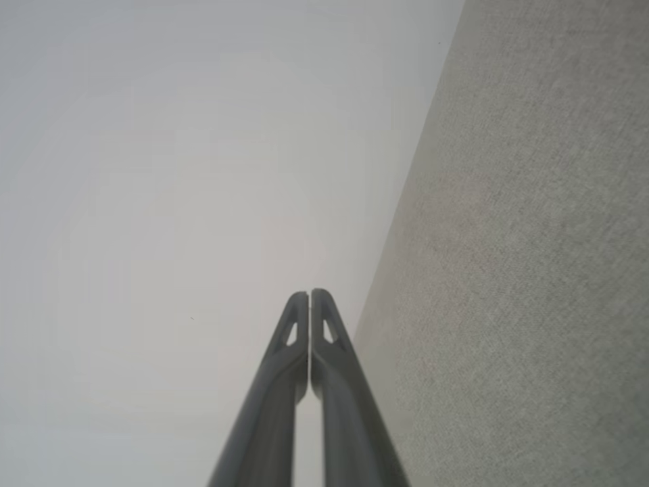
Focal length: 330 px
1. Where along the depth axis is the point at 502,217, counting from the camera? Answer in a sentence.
The camera is 8.3 inches from the point at 502,217.
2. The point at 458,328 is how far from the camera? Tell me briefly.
9.4 inches.
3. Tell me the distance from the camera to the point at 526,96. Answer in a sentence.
I'd say 7.9 inches.
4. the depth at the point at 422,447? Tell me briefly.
Close to 10.7 inches.
